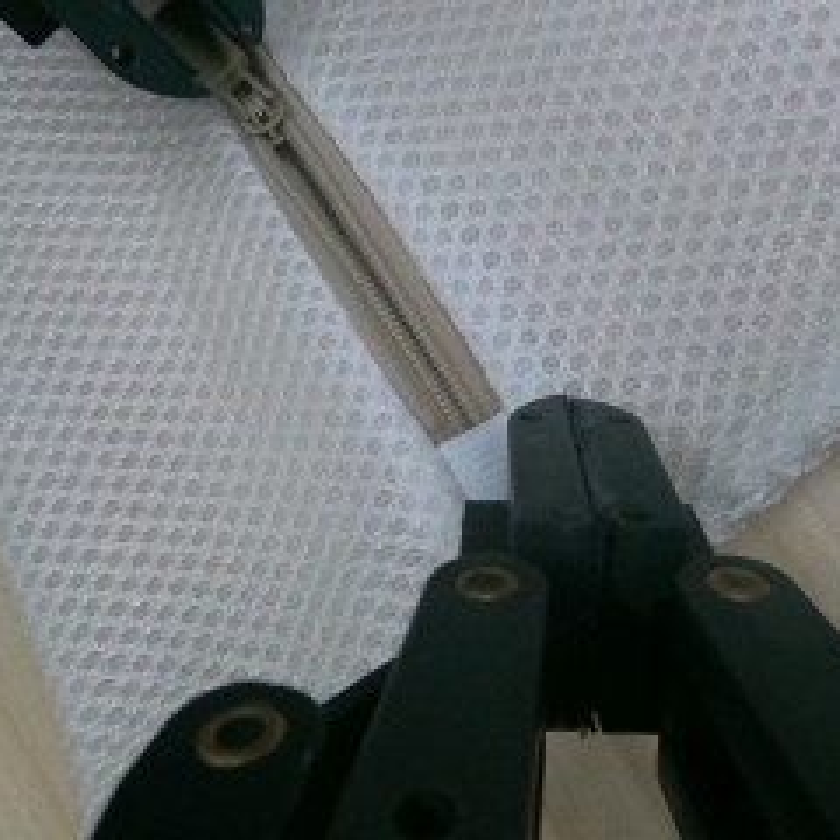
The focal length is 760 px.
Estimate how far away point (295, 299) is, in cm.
12.5
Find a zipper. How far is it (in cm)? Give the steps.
Pixel: (365, 267)
Edges: (299, 236), (367, 192)
Apparent size = √((367 - 299)² + (236 - 192)²) = 81 px
Real size ≈ 1.3 cm
Depth = focal length × real size / apparent size = 760 × 1.3 / 81 = 12.2 cm
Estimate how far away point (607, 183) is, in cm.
11.8
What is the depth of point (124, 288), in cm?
13.4
